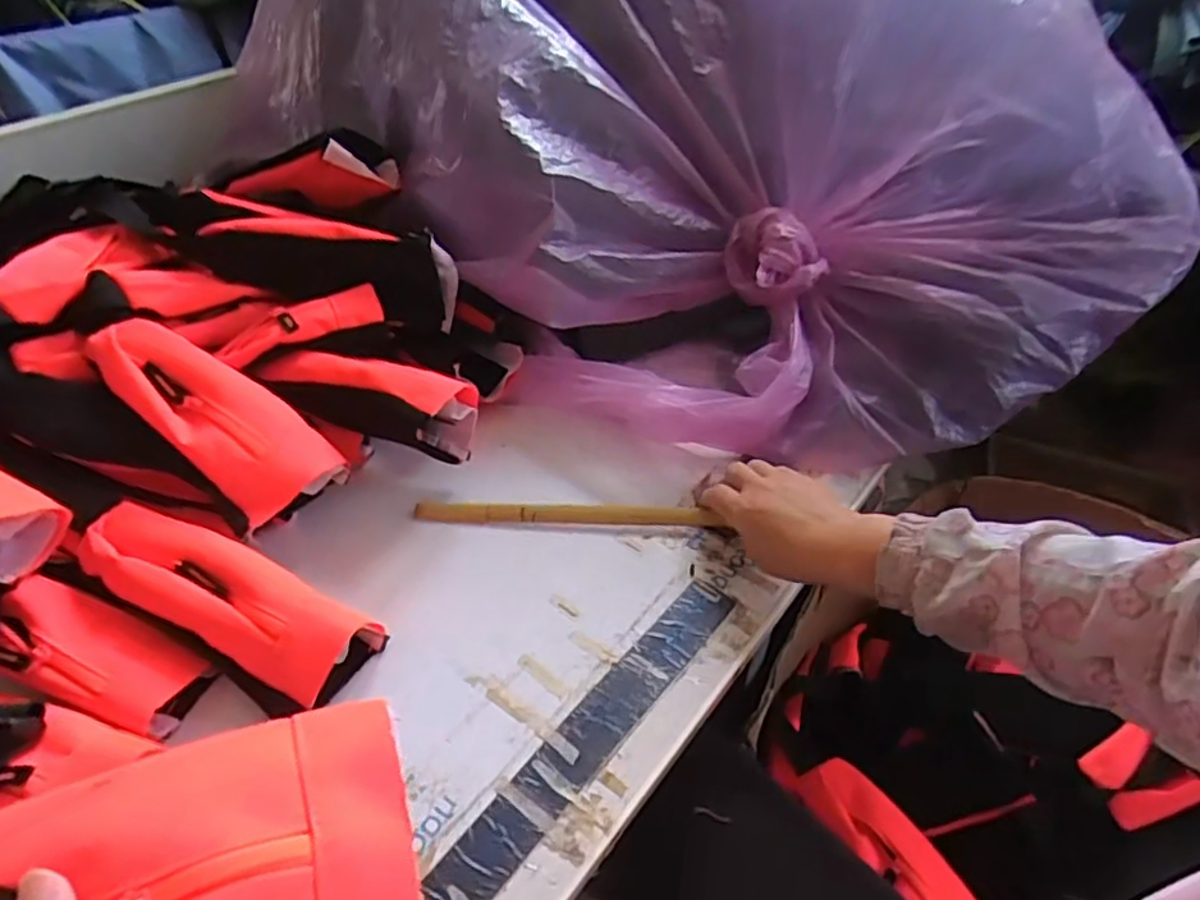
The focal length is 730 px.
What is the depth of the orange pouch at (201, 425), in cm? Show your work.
Opposite edges: (114, 323), (288, 506)
Physical size ≈ 20.3 cm
Size in pixels = √((288 - 114)² + (506 - 323)²) = 253 px
Depth = focal length × physical size / size in pixels = 730 × 20.3 / 253 = 58.6 cm
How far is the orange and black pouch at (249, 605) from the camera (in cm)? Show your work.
Opposite edges: (86, 527), (341, 679)
Physical size ≈ 21.6 cm
Size in pixels = √((341 - 86)² + (679 - 527)²) = 297 px
Depth = focal length × physical size / size in pixels = 730 × 21.6 / 297 = 53.1 cm
